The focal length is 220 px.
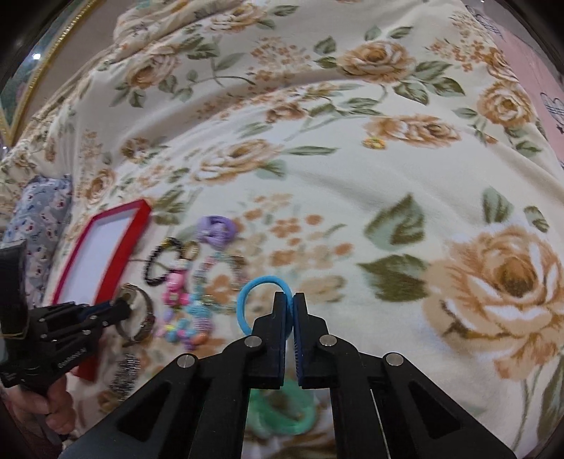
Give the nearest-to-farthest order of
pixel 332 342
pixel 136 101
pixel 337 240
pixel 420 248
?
pixel 332 342, pixel 420 248, pixel 337 240, pixel 136 101

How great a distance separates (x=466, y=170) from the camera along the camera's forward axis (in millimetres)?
177

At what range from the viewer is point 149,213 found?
298mm

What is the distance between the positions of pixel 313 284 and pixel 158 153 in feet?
1.783

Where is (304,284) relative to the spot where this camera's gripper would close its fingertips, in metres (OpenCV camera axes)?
(0.012, -0.005, 0.029)

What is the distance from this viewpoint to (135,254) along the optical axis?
25.8cm

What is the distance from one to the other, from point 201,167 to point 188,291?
0.231m

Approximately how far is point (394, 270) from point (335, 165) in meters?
0.145

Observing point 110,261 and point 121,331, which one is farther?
point 110,261

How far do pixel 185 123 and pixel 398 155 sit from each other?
50.5cm

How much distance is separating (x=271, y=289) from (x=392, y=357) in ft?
0.368

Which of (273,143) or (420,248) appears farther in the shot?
(273,143)

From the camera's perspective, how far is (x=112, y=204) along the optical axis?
0.423 metres

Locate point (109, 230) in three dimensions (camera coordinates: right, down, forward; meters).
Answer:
(-0.342, -0.022, 0.319)

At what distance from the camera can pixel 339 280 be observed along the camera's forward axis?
0.151m

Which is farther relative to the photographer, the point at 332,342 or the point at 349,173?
the point at 349,173

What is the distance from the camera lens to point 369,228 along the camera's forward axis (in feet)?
0.568

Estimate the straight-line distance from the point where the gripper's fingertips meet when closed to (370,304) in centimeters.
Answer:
5.5

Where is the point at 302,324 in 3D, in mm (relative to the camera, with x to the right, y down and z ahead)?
(7, 36, 91)

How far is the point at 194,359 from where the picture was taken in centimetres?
6.4

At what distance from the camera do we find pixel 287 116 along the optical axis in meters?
0.363

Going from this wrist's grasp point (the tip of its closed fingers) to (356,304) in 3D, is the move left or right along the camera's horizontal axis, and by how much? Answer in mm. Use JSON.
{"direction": "right", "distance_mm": 46}

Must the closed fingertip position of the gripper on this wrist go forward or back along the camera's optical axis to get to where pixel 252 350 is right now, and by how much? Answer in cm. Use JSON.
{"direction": "back", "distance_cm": 5.8}

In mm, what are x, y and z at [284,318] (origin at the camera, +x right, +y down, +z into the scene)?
(0, 36, 98)

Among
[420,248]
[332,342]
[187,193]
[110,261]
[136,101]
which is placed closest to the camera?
[332,342]

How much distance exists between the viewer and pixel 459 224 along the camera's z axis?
0.145 meters

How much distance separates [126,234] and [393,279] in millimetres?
324
